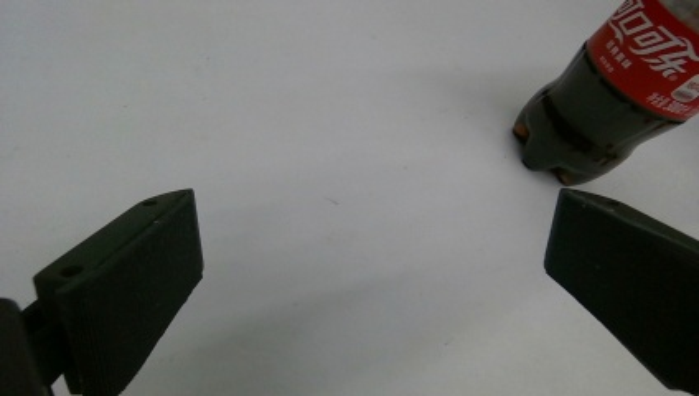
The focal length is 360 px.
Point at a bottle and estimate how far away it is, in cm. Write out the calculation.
Position in the image: (622, 94)
Edge pixels: (579, 50), (662, 133)
Size in the image = sqrt((662 - 579)^2 + (133 - 50)^2) = 117 px
True size ≈ 5.7 cm
Distance = focal length * true size / size in the image = 360 * 5.7 / 117 = 17.5 cm
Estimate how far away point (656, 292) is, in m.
0.07
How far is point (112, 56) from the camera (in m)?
0.17
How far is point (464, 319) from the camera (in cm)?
15.6
